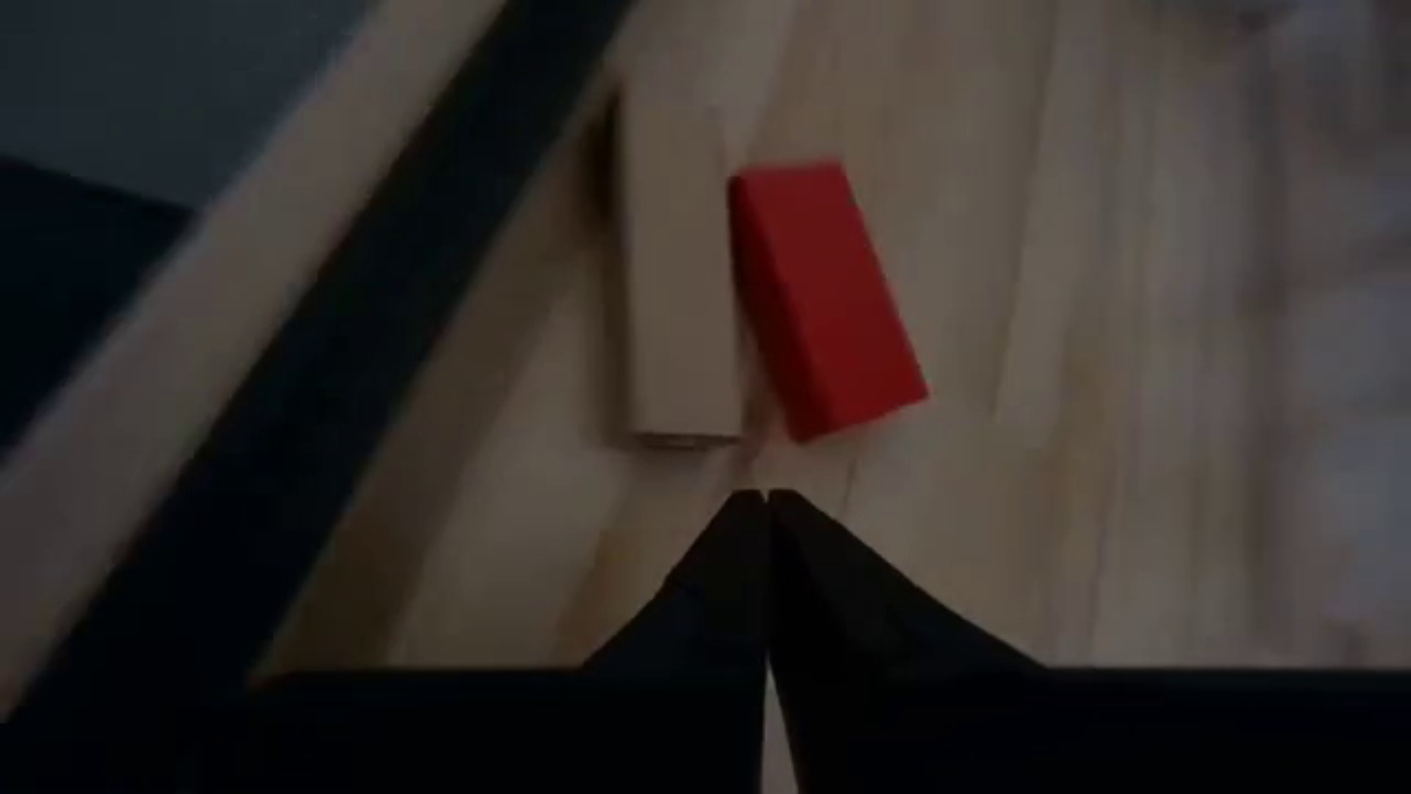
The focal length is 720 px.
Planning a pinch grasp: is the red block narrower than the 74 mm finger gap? yes
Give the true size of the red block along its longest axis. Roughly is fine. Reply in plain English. Maybe 60 mm.
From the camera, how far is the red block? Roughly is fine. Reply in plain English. It's 157 mm away.
